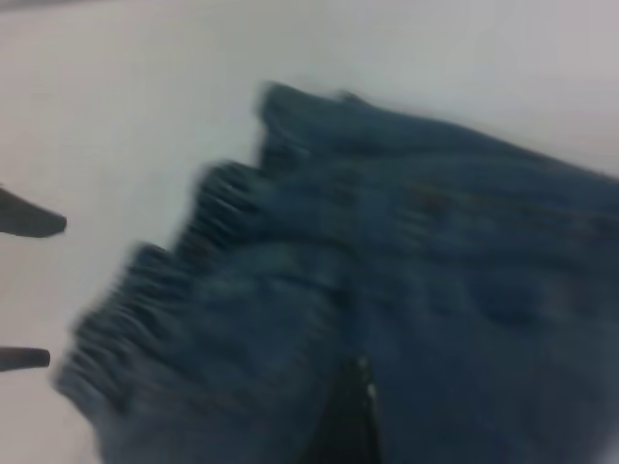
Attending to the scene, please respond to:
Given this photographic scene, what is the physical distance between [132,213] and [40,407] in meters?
0.162

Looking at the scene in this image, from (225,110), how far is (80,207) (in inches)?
6.31

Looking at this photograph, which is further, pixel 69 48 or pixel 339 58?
pixel 69 48

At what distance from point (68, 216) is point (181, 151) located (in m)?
0.132

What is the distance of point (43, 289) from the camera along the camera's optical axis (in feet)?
1.614

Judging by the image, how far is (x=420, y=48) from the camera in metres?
0.349

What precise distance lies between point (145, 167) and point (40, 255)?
133 mm

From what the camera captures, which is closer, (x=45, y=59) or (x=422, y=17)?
(x=422, y=17)

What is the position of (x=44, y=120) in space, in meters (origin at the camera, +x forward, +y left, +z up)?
(0.572, 0.250, 0.113)

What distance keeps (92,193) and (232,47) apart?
0.553 ft

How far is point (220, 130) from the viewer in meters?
0.427

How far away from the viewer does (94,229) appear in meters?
0.474

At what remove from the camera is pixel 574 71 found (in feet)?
0.957

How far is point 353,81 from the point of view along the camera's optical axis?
14.61 inches

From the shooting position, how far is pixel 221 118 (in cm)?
43.0

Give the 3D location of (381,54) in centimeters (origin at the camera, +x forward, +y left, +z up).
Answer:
(36.4, -4.8, 11.3)

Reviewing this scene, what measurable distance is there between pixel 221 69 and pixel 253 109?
0.180ft

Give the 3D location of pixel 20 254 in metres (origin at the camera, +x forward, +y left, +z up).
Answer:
(0.526, 0.251, -0.015)

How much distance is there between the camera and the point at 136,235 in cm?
44.5

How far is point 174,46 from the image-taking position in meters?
0.487
